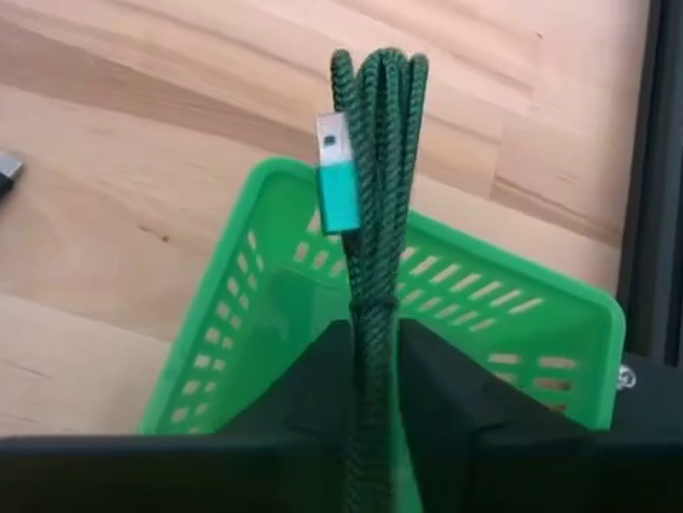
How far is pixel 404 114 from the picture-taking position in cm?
9.7

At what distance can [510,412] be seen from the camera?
6.5cm

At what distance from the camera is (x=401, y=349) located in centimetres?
9.8

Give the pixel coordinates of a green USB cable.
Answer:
(367, 170)

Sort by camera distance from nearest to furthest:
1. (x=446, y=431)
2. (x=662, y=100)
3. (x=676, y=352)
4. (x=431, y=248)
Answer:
(x=446, y=431) < (x=431, y=248) < (x=676, y=352) < (x=662, y=100)

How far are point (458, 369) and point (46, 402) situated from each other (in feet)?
0.448

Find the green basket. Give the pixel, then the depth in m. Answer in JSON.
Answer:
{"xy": [507, 335], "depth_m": 0.157}

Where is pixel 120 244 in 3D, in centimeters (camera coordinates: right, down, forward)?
(-7.8, -0.4, 16.2)

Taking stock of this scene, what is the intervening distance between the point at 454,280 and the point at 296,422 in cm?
8.8

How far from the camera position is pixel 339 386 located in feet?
0.234

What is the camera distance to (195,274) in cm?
16.6

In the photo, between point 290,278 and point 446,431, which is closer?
point 446,431

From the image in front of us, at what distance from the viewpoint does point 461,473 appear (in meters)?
0.068

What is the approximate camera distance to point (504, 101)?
21.3cm

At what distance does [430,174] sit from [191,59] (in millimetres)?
107

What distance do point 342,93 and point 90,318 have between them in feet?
0.383

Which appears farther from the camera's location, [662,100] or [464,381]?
[662,100]

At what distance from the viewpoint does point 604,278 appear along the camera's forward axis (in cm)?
20.5

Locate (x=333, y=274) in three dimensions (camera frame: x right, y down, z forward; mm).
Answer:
(-3, 7, 171)
